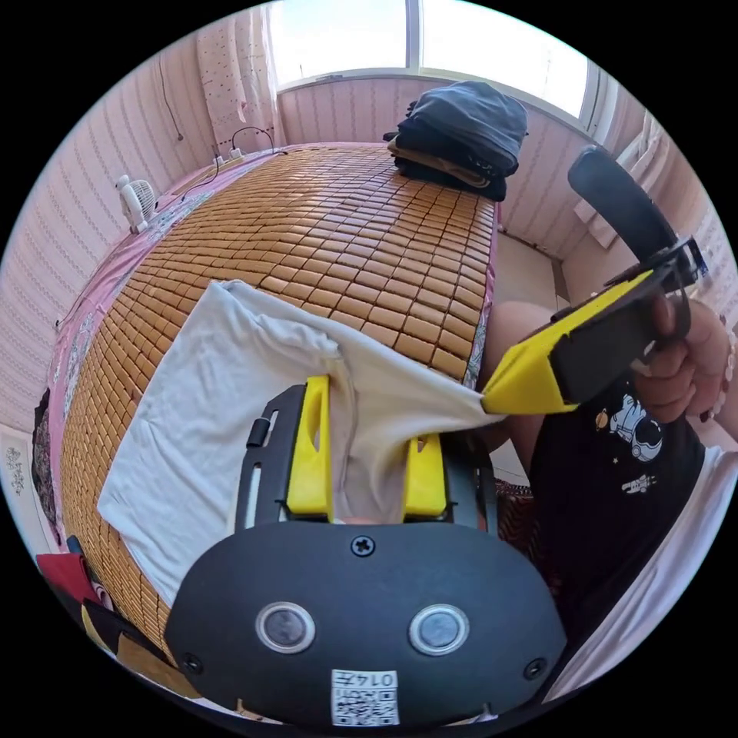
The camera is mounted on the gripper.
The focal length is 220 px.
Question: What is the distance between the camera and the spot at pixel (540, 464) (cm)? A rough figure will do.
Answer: 17 centimeters

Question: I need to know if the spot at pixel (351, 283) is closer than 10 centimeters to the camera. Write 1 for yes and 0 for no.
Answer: 0

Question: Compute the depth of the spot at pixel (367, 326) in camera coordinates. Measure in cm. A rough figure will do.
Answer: 23 centimeters

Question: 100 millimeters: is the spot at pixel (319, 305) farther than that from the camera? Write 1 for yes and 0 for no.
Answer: 1

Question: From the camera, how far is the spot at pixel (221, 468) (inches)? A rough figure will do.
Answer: 7 inches

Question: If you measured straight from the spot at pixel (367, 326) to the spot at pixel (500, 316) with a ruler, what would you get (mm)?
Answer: 176 millimeters

